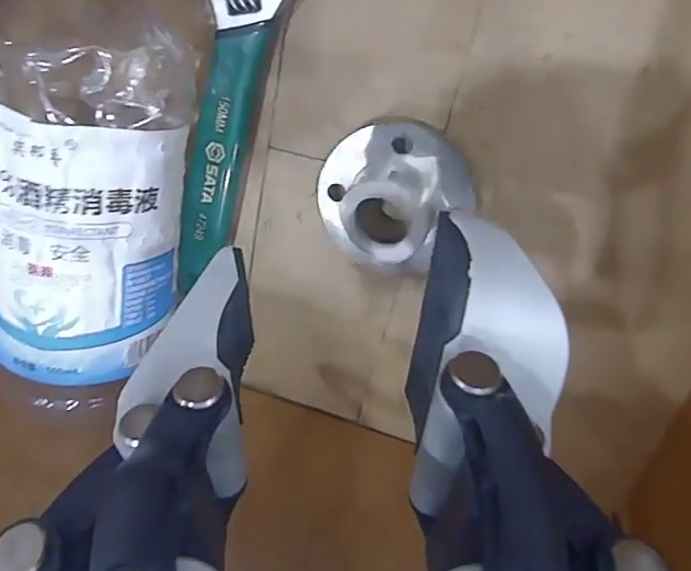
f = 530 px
Query: What's the range from the camera to the green-handled adjustable wrench at (241, 64)? [inches]
Result: The depth is 6.9 in.
Query: The spot at (204, 458) is how far from the camera? [inches]
Result: Its depth is about 3.1 in.
Query: How far is the small round metal flange at (386, 208) located from the green-handled adjustable wrench at (241, 64)? [inches]
Result: ~2.8 in
Query: Which is closer to where the photo was taken from, the white label at (79, 161) or the small round metal flange at (386, 208)?
Result: The white label is the nearer one.
